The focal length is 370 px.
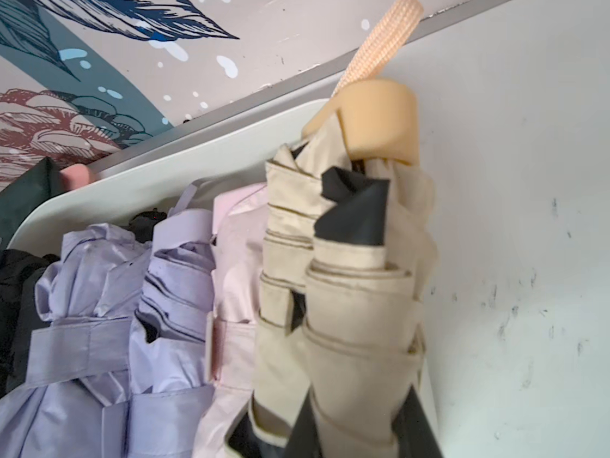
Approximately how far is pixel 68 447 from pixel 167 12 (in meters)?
0.35

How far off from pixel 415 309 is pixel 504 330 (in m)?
0.20

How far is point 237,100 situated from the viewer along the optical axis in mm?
460

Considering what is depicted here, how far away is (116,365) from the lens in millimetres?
261

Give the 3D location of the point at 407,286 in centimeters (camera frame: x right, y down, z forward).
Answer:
(2.2, 1.1, 7.5)

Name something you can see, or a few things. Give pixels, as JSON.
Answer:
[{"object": "cream folded umbrella", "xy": [340, 296]}]

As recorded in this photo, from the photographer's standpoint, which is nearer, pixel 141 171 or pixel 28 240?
pixel 141 171

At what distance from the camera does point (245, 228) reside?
0.676ft

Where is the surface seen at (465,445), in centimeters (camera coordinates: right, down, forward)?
(10.2, 12.5, 23.0)

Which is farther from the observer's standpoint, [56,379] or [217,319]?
[56,379]

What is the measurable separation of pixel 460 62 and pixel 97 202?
0.35m

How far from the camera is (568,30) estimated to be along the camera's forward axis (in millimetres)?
265

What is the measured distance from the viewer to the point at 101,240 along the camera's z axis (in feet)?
0.91

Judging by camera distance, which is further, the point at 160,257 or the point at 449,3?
the point at 449,3

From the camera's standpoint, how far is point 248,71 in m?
0.43

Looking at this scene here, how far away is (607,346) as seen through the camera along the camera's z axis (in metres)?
0.21

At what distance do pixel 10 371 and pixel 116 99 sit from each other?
29.8cm

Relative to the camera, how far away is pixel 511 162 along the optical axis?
26.0 cm
